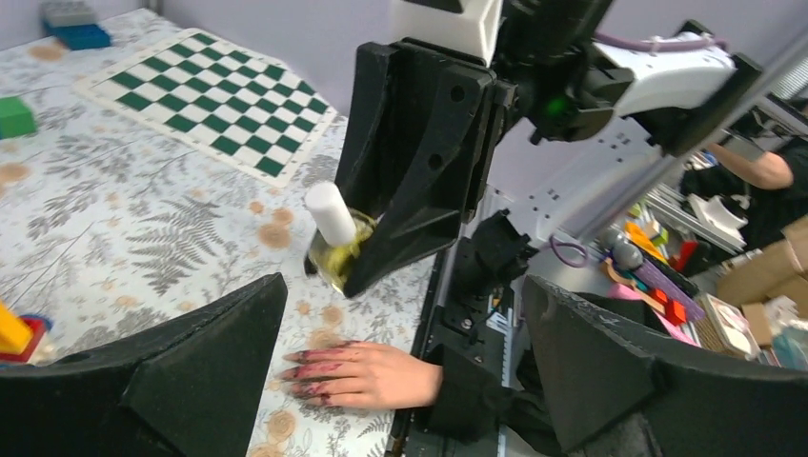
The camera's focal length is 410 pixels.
> Viewed from the camera, which direction does the black sleeve seen at 478,405 move if it trades places with the white cap seen at 324,200: right or left?
Left.
> Suppose both were swapped for identical balls at the same spots. Which ball would appear tinier, the white cap seen at 324,200 or the black sleeve seen at 478,405?
The black sleeve.
> Once the picture is rotated 180 degrees, which would have the larger top-origin y pixel value, the black sleeve seen at 478,405 or the white cap seen at 324,200?
The white cap.
